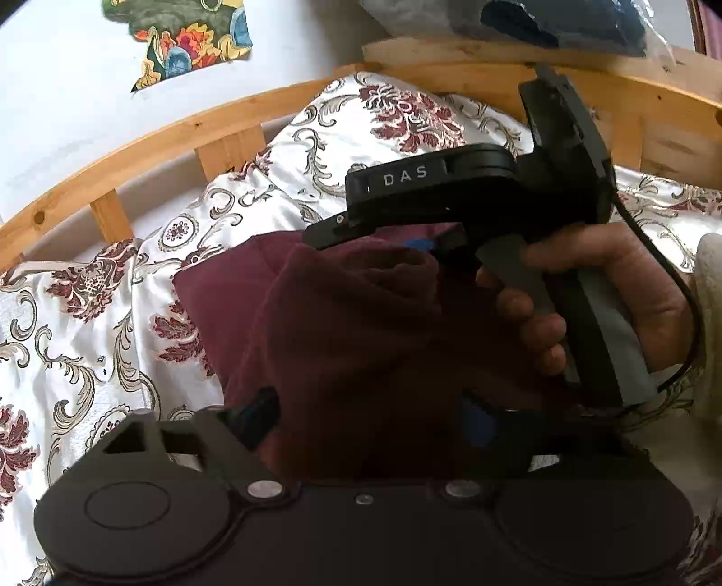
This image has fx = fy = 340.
Between the wooden bed rail at (158, 135) and the spot at (147, 226), the one that comes first in depth is the wooden bed rail at (158, 135).
Between the spot at (245, 133) and the spot at (372, 181), the one that comes first in depth is the spot at (372, 181).
Between the spot at (157, 221) and the spot at (228, 467), the one that comes first in depth is the spot at (228, 467).
Between the spot at (533, 438) and the spot at (297, 547), the one that comes first in depth is the spot at (297, 547).
